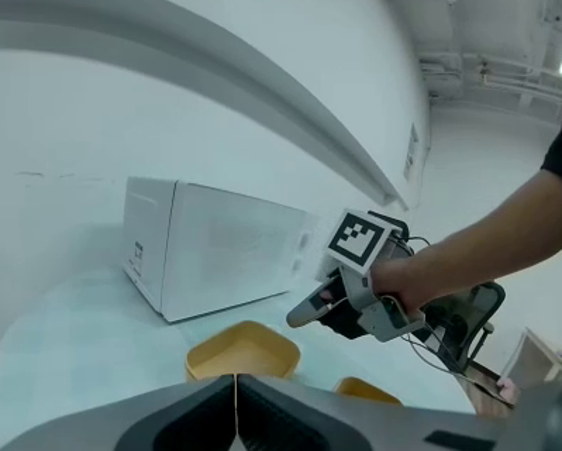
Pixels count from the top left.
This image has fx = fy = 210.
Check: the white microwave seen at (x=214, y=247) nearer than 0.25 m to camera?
no
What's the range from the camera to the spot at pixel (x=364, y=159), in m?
1.532 m
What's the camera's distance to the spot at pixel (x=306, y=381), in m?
0.296 m
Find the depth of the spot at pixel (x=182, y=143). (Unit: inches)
25.8 in
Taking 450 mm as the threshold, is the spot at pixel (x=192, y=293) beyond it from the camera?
no
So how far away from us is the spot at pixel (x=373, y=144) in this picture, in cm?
142.7 cm
